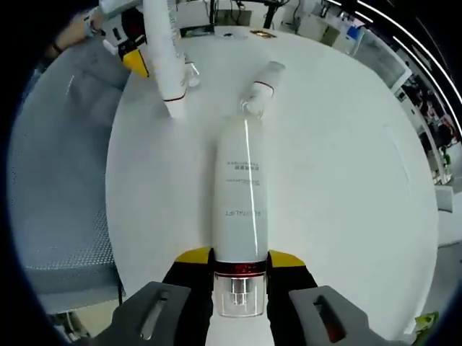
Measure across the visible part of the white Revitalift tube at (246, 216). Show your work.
True span ≈ 3.7 cm
Opposite edges: (213, 216), (266, 216)
Apparent span = 266 - 213 = 53 px
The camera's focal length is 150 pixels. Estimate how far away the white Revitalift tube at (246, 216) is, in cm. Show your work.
Distance = focal length * true span / apparent span = 150 * 3.7 / 53 = 10.5 cm
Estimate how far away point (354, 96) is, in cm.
24.9
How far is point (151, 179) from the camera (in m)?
0.138
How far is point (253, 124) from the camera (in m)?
0.122
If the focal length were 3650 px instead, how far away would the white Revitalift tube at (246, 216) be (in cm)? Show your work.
Distance = focal length * true span / apparent span = 3650 * 3.7 / 53 = 254.8 cm
